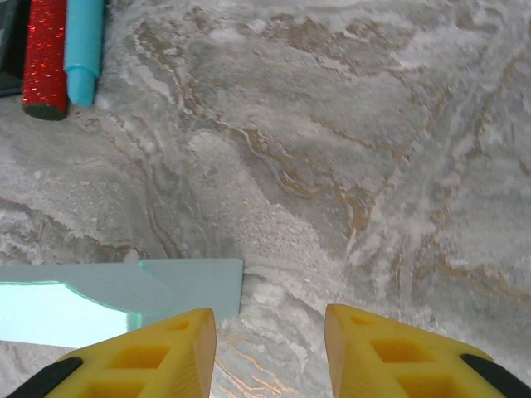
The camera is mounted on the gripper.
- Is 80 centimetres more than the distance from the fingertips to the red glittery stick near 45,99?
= yes
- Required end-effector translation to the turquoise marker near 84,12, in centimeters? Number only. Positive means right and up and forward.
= [-19.2, 10.6, 32.2]
